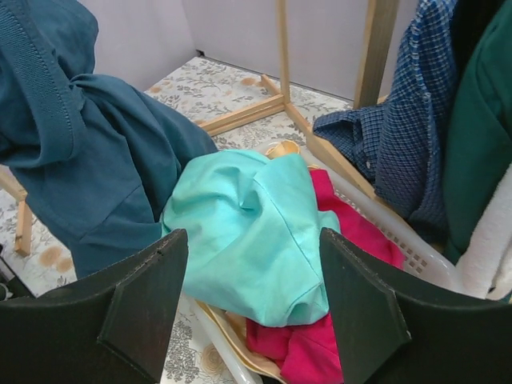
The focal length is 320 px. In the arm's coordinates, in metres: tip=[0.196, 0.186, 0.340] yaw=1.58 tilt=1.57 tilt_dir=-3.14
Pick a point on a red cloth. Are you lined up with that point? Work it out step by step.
Red cloth: at (302, 350)
Going straight down, the gripper lands at: (281, 349)
Offset right in the image ~ 0.020 m
Offset up in the image ~ -0.004 m
Image right, in the arm's axes = (cos(yaw), sin(yaw)) = (cos(1.58), sin(1.58)) = (-0.009, 1.000)
Image up, in the arm's axes = (-sin(yaw), cos(yaw)) = (-1.000, -0.009)
Move = offset right * image right + offset up * image up = 0.020 * (-0.009, 1.000) + (-0.004) * (-1.000, -0.009) = (0.004, 0.020) m
New position = tip + move = (0.196, 0.186) + (0.004, 0.020) = (0.200, 0.206) m
Length of the move = sqrt(0.004**2 + 0.020**2) = 0.02040 m
Lined up (within 0.02 m)? 0.02040 >= 0.02, so no
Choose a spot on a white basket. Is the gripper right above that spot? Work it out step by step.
White basket: at (424, 263)
Going straight down, the gripper lands at: (281, 349)
Offset right in the image ~ 0.176 m
Offset up in the image ~ 0.098 m
Image right, in the arm's axes = (cos(yaw), sin(yaw)) = (cos(1.58), sin(1.58)) = (-0.009, 1.000)
Image up, in the arm's axes = (-sin(yaw), cos(yaw)) = (-1.000, -0.009)
Move = offset right * image right + offset up * image up = 0.176 * (-0.009, 1.000) + 0.098 * (-1.000, -0.009) = (-0.100, 0.175) m
New position = tip + move = (0.196, 0.186) + (-0.100, 0.175) = (0.096, 0.361) m
Length of the move = sqrt((-0.100)**2 + 0.175**2) = 0.202 m
Lined up (within 0.02 m)? 0.202 >= 0.02, so no
